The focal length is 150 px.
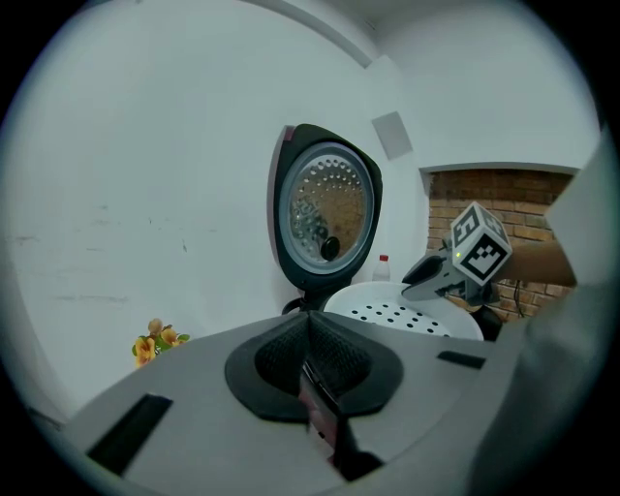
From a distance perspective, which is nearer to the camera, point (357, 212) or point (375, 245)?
point (357, 212)

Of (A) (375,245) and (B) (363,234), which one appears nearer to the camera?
(B) (363,234)

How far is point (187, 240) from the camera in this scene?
0.264m

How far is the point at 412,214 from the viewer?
2.018 ft

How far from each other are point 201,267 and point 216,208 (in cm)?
13.8

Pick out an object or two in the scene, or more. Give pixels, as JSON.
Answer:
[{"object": "tray", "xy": [408, 312]}]

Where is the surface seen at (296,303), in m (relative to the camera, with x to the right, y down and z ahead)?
(-0.019, 0.107, 0.250)

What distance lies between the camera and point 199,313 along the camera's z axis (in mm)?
286

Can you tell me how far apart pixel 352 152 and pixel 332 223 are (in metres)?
0.135

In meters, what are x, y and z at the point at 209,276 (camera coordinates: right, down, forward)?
(-0.227, 0.076, 0.298)

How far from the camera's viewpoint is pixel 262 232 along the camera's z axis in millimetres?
358

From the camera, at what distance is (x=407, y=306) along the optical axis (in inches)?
9.06

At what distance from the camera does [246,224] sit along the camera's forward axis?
0.335 m

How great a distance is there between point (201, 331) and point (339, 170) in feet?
1.584

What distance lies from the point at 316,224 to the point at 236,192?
0.704 feet

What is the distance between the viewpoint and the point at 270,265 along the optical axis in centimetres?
38.2

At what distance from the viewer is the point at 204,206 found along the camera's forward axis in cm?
27.7

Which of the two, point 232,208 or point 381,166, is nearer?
point 232,208
